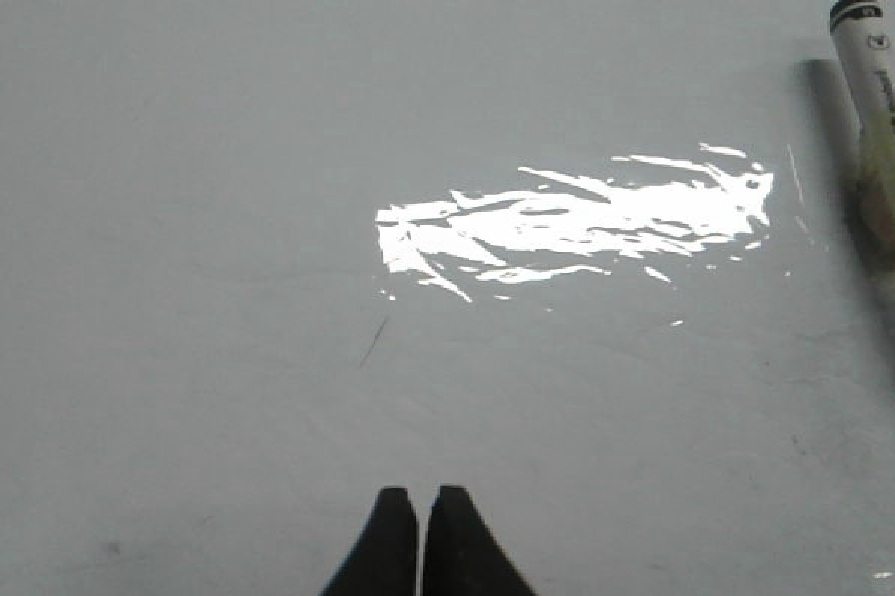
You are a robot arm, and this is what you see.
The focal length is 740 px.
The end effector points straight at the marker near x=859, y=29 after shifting 143 mm right and 78 mm up.
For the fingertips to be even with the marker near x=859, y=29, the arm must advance 158 mm.
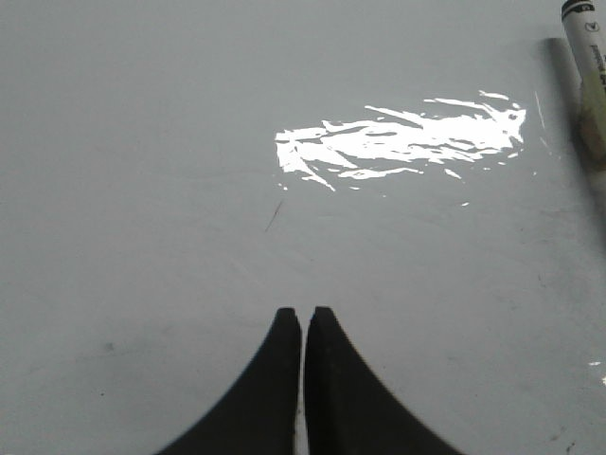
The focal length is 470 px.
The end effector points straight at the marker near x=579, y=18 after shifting 143 mm right and 78 mm up.
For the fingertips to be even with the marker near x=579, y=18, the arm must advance 158 mm.
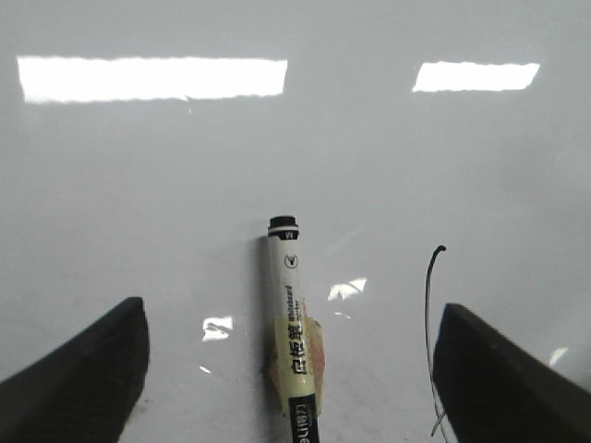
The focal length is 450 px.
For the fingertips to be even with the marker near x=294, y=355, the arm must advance 68 mm.
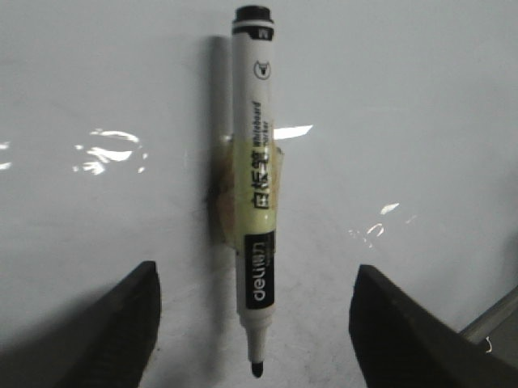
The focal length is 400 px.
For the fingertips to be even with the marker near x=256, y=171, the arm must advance 38 mm.
